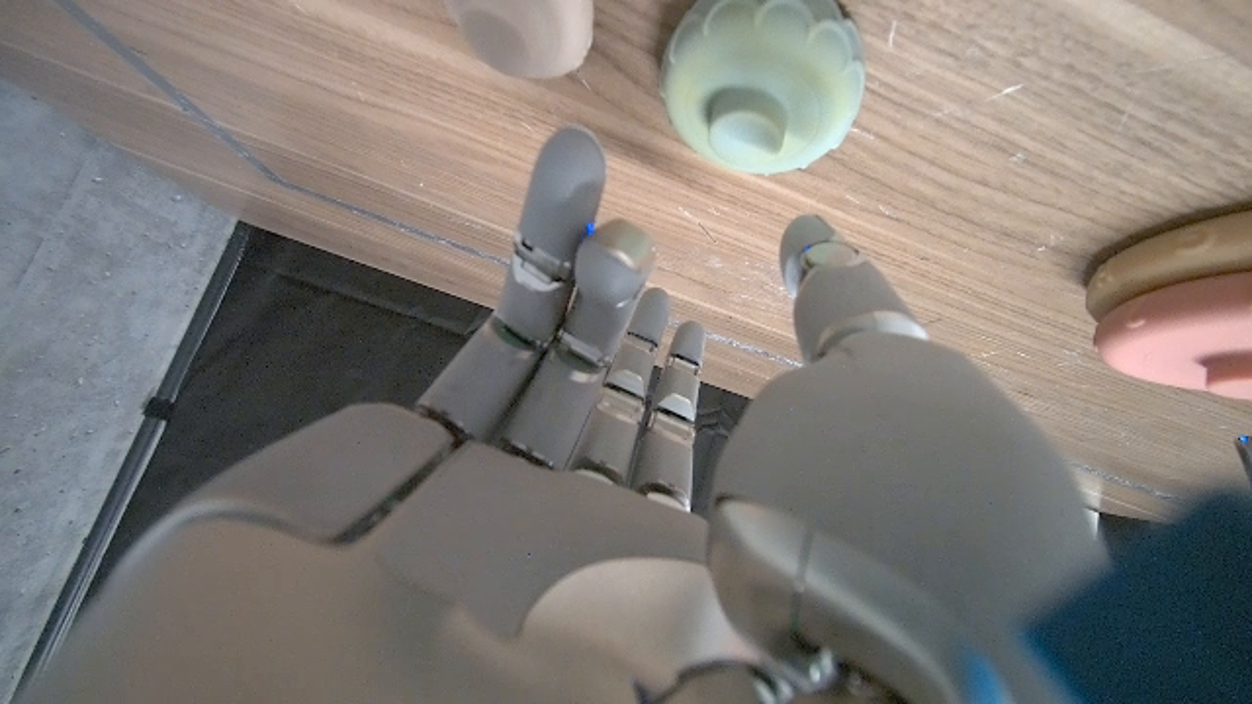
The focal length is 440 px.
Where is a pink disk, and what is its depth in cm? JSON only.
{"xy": [1149, 343], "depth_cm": 16.3}
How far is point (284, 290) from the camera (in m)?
0.646
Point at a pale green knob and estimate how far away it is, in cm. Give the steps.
Pixel: (763, 71)
Edges: (662, 87), (863, 87)
Size in the image = 863 - 662 = 201 px
Real size: about 6.1 cm
Depth = focal length * real size / size in the image = 440 * 6.1 / 201 = 13.4 cm
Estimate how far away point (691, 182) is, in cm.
22.0
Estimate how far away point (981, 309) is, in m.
0.249
